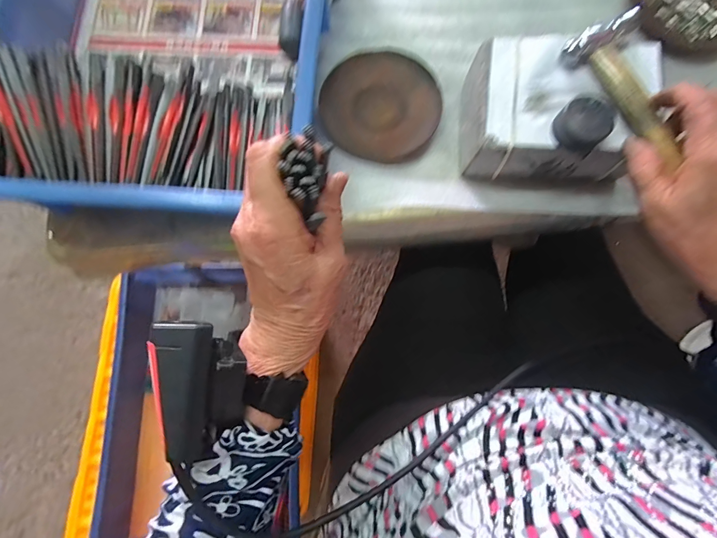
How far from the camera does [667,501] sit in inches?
7.16

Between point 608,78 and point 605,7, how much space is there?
0.152m

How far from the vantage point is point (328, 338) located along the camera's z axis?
33.86 inches

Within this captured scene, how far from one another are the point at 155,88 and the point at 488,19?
335 millimetres

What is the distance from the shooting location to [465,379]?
1.429ft

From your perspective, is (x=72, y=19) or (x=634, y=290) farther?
(x=634, y=290)

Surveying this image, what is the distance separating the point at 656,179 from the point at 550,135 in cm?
7.9

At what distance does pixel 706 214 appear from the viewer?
235 mm

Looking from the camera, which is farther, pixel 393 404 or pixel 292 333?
pixel 393 404

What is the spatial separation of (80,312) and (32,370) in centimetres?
15.8

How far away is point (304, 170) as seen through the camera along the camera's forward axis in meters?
0.178

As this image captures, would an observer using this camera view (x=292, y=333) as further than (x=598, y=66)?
No

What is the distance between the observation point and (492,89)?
0.967 ft

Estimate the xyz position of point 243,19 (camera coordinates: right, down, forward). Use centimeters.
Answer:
(-12.1, -26.0, 37.6)

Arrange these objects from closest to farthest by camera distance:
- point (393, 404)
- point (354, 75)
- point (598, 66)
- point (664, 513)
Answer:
point (664, 513) < point (598, 66) < point (354, 75) < point (393, 404)

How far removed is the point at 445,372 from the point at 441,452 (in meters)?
0.185

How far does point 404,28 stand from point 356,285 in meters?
0.590

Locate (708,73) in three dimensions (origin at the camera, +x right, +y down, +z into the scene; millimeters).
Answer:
(358, -199, 367)

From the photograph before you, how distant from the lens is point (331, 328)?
86.7cm

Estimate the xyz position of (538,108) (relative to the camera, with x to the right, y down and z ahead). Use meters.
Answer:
(0.146, -0.131, 0.293)

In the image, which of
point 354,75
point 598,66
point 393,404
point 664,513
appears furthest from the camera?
point 393,404

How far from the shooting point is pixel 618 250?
468mm

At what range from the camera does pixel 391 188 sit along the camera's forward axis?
327mm
